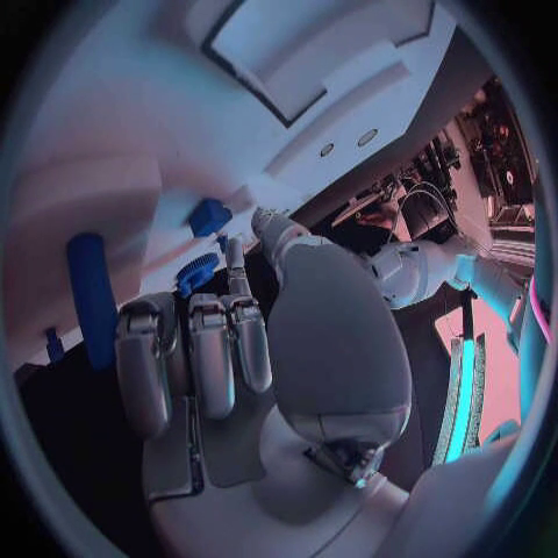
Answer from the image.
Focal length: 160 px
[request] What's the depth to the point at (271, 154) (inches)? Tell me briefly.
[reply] Around 3.6 in.
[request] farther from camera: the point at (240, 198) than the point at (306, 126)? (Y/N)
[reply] Y
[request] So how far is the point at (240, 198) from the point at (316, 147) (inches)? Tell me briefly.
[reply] I get 2.6 in.
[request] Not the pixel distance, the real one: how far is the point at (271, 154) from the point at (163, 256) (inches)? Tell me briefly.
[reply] It comes to 4.4 in.
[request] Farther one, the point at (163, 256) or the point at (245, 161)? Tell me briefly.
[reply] The point at (163, 256) sits farther back.
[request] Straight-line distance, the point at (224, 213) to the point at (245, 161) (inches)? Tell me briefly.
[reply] 1.3 in
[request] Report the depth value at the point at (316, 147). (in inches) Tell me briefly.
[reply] The depth is 3.7 in.
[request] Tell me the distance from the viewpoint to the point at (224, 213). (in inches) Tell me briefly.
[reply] Roughly 4.1 in from the viewpoint.
